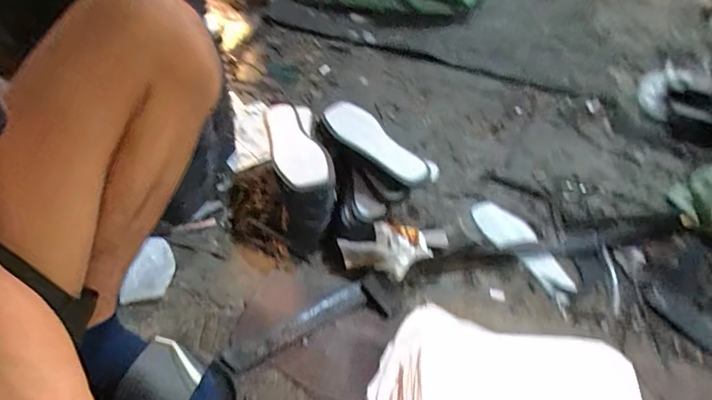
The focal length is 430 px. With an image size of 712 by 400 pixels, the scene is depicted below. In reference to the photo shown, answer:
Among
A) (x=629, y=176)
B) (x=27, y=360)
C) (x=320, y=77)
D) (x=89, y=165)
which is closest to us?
(x=27, y=360)

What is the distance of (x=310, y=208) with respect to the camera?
0.76 meters

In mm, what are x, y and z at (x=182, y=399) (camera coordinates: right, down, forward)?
(-199, 229, 494)

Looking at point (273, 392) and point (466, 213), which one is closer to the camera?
point (273, 392)

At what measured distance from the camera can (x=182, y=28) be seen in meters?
0.37

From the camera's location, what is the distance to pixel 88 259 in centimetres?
44.2

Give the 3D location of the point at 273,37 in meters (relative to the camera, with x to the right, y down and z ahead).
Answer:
(-0.268, -0.531, 1.407)

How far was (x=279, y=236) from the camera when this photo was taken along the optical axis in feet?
2.61

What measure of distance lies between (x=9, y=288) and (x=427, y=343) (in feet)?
1.52

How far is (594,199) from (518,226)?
0.694 ft

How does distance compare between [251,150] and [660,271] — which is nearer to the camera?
[660,271]

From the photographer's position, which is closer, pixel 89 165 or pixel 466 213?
pixel 89 165

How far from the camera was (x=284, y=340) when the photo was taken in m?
0.61

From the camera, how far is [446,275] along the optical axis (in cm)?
77.0

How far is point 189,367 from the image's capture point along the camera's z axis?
0.52 metres

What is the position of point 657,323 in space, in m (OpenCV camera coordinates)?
(0.503, 0.207, 0.720)

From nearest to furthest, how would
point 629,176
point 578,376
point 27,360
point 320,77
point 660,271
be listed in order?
point 27,360 < point 578,376 < point 660,271 < point 629,176 < point 320,77

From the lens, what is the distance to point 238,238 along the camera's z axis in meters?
0.79

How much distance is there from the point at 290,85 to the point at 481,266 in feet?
2.35

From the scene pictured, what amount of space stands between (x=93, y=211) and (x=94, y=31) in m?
0.17

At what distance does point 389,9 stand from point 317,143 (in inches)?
36.55

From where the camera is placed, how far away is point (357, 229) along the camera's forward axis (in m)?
0.76

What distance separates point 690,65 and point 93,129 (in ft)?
4.71
